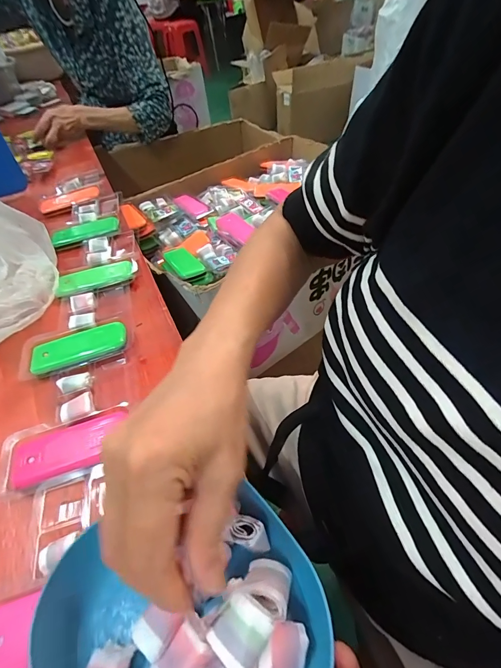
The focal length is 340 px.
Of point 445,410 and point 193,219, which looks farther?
point 193,219

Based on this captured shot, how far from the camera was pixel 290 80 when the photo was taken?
1.966 m

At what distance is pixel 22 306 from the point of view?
0.395 m

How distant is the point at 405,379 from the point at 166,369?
0.829 feet

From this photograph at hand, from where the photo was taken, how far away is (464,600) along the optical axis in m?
0.190

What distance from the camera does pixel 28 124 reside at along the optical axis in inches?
38.95

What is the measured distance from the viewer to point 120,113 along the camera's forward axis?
0.830m

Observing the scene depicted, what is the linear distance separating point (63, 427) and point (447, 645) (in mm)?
362

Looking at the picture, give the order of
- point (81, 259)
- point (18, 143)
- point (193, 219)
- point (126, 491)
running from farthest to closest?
1. point (18, 143)
2. point (193, 219)
3. point (81, 259)
4. point (126, 491)

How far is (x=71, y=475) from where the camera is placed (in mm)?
287

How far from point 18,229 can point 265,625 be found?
0.512m

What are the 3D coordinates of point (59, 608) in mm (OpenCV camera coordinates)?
(-110, 157, 196)

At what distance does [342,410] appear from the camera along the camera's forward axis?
0.907ft

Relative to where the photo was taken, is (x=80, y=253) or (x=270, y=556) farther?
(x=80, y=253)

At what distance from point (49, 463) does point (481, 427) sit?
32.4cm

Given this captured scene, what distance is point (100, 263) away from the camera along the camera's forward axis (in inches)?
18.94

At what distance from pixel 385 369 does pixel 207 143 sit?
1.090 m

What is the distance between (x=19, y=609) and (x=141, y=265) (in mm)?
378

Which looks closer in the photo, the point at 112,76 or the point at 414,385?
the point at 414,385

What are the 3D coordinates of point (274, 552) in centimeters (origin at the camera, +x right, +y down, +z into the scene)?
(1.5, 13.9, 21.8)

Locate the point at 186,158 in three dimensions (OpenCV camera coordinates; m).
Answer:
(-0.202, -0.557, 1.087)

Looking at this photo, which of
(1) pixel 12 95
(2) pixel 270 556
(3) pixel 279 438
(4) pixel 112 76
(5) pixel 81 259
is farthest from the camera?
(1) pixel 12 95

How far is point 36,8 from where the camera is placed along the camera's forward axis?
2.704 ft
